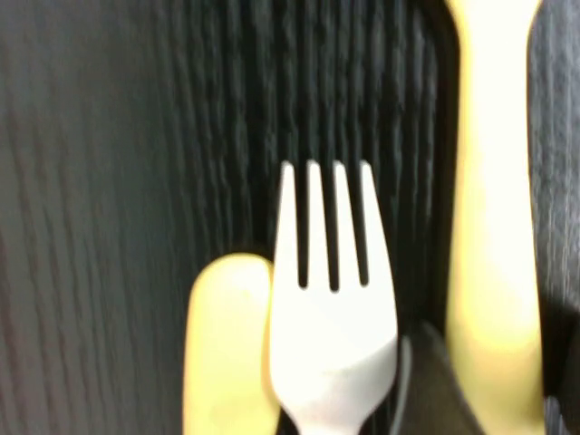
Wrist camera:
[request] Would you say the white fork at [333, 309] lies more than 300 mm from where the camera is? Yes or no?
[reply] No.
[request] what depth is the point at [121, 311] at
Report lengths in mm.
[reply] Roughly 121 mm.
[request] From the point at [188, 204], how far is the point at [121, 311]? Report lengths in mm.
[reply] Roughly 29 mm.
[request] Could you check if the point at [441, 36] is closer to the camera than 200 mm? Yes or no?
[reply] Yes.
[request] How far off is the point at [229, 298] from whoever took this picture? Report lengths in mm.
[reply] Roughly 111 mm.
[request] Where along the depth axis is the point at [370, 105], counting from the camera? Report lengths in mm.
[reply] Roughly 110 mm.
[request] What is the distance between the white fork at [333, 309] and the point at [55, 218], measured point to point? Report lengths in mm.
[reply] Roughly 62 mm.
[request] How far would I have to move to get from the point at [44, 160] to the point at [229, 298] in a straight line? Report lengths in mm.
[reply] Roughly 48 mm.
